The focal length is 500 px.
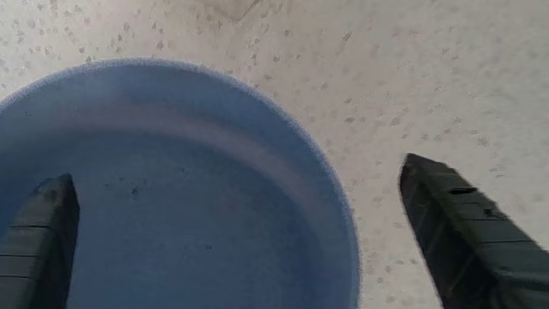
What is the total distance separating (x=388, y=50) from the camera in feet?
0.786

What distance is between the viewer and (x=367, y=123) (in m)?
0.220

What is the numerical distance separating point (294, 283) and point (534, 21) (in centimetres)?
18.2

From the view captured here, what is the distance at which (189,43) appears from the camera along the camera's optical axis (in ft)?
0.729

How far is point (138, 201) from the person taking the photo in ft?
0.585

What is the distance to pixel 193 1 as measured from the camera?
23.2cm

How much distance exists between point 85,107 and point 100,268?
0.189ft

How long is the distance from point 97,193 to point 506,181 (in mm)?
164

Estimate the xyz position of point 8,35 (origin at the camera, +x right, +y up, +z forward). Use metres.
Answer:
(-0.115, 0.052, 0.207)

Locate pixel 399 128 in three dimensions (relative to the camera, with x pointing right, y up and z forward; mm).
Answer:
(51, 10, 221)

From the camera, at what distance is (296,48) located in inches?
9.09

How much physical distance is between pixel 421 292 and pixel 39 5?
0.654ft

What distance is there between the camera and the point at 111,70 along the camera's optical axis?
0.145m

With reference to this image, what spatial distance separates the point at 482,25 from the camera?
25.7cm

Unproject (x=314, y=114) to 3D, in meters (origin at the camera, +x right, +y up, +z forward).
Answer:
(0.016, 0.016, 0.217)

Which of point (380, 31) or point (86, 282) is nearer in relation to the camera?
point (86, 282)

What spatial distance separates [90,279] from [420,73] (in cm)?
16.7

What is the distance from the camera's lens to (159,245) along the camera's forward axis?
0.575 feet

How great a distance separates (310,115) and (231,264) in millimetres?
74

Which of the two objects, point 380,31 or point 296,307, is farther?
point 380,31
